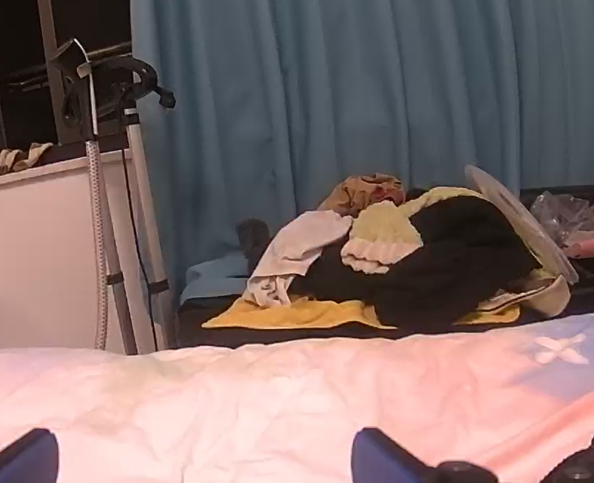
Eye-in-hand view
Which one is more in the foreground, the surface at column 178, row 332 or the surface at column 251, row 444?
A: the surface at column 178, row 332
B: the surface at column 251, row 444

B

Tell which is farther away: the surface at column 396, row 109 or the surface at column 286, row 447.
A: the surface at column 396, row 109
B: the surface at column 286, row 447

A

How far away does the surface at column 578, row 188 sit from the point where this was shot?
A: 155.9 cm
B: 105.6 cm
C: 339.8 cm
D: 230.2 cm

A

